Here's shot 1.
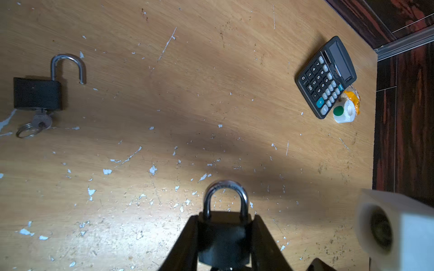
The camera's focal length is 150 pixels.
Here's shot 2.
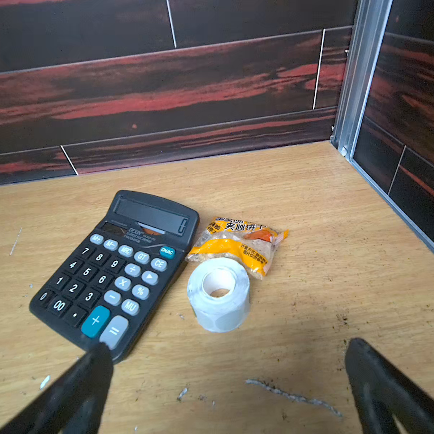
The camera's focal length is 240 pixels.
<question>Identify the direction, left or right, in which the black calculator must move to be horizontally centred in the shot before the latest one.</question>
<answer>left</answer>
